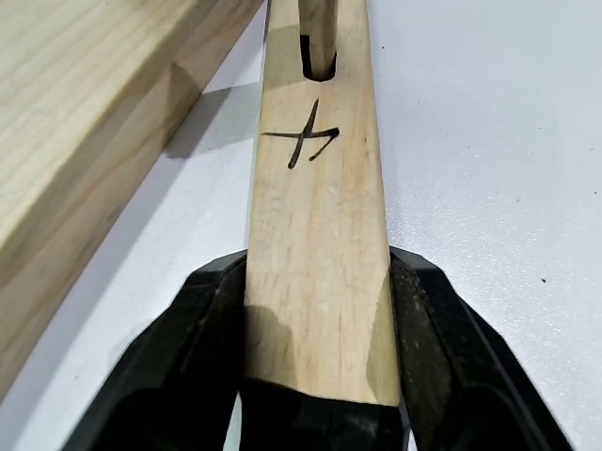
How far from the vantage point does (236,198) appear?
0.122 meters

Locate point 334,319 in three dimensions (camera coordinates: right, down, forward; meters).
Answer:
(0.006, 0.022, 0.078)

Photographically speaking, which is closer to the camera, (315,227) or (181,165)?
(315,227)

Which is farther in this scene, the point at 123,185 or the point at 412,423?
the point at 123,185

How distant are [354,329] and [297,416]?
2.6cm

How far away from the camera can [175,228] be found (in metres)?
0.118

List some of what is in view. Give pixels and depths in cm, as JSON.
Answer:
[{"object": "leg", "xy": [316, 216], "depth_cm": 9.0}]

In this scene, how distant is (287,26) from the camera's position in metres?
0.121

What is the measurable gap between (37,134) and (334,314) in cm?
11.3

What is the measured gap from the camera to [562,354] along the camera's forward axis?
93 millimetres

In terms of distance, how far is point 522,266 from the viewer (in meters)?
0.105

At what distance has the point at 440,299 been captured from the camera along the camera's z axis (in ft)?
0.214

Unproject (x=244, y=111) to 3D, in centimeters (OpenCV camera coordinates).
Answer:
(-3.3, -6.3, 14.0)

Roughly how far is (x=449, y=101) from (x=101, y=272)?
167 mm

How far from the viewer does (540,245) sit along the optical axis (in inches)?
4.22

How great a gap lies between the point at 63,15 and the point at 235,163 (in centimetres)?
9.6

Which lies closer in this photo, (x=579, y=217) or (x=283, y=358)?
(x=283, y=358)

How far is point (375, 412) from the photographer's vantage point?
7.1 cm
